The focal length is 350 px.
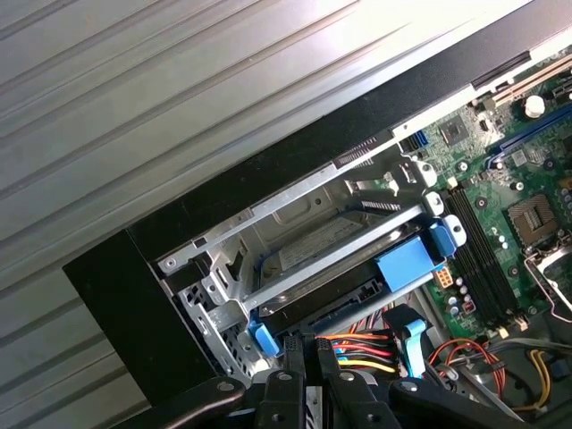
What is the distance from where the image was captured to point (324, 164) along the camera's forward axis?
162 mm

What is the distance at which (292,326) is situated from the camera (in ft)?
0.62

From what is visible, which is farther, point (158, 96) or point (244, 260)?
point (158, 96)

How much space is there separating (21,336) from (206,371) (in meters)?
0.28

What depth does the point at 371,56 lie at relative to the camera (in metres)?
0.33

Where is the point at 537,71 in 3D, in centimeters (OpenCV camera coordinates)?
(22.9, -13.5, 31.9)

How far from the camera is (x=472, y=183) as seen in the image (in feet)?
1.09

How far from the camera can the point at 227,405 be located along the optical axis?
3.83 inches

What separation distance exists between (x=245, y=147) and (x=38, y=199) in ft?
0.65

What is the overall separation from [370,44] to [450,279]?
0.23m

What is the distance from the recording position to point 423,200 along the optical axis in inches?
7.31

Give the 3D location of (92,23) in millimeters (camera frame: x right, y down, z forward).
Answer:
(-174, -175, 313)

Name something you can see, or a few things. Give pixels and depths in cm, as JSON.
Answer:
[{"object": "seated disk", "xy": [407, 260], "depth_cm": 18.5}]

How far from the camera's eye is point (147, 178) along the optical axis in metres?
0.33

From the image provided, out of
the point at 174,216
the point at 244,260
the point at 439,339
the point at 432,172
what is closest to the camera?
the point at 174,216

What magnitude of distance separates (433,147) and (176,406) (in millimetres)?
308

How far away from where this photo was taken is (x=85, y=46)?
1.032 ft

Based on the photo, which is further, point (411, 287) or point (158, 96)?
point (158, 96)
